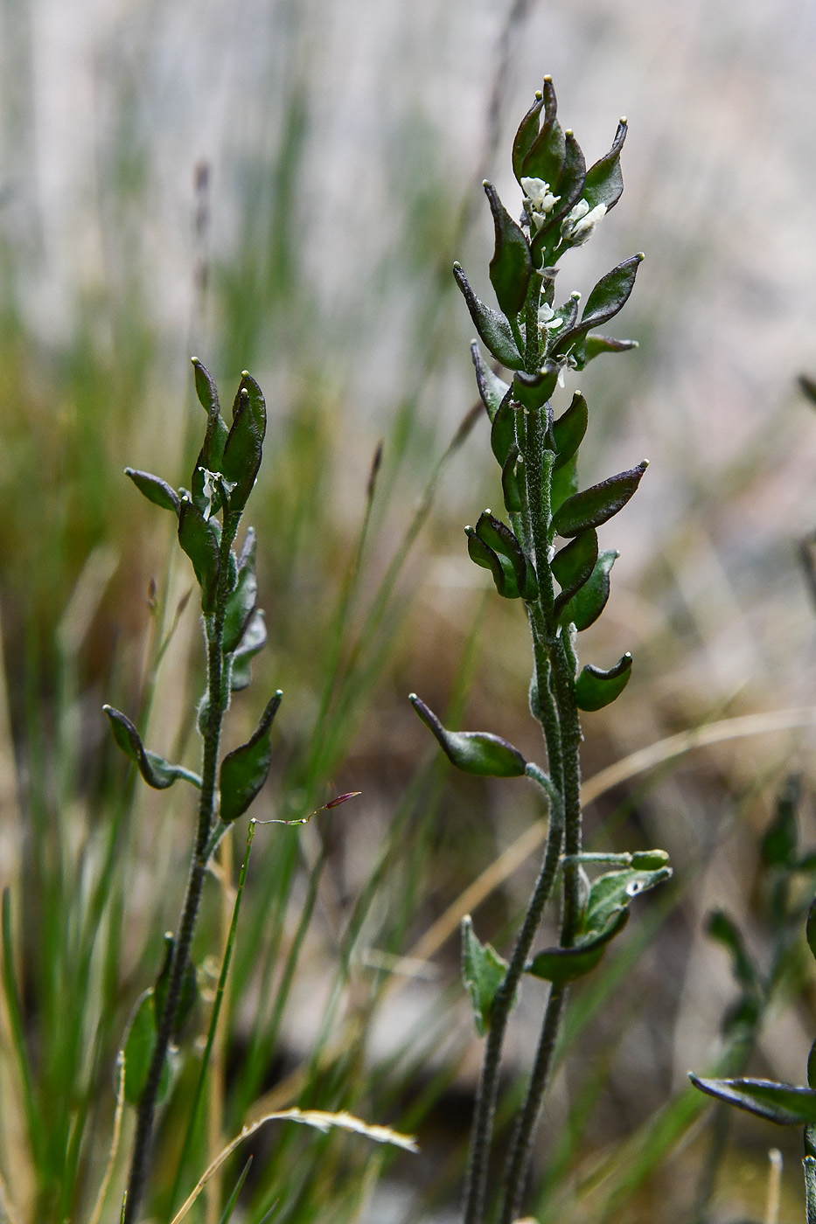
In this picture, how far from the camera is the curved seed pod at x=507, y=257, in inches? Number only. 4.9
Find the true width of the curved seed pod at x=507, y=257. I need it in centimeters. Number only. 0.3
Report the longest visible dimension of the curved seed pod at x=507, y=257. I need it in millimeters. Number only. 10
